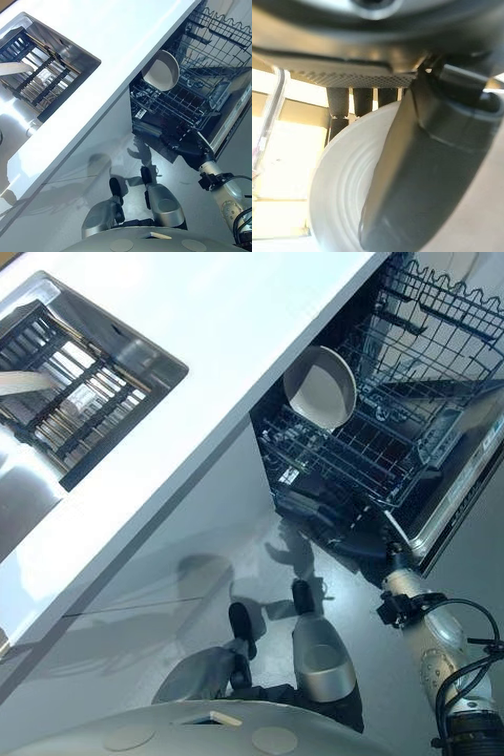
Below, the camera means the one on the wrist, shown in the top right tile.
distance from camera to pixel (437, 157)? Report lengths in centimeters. 5.7
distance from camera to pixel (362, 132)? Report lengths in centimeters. 10.7
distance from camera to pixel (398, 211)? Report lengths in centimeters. 6.8
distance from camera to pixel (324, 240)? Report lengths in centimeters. 12.3
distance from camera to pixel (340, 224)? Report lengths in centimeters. 12.8
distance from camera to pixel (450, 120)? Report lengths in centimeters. 5.1
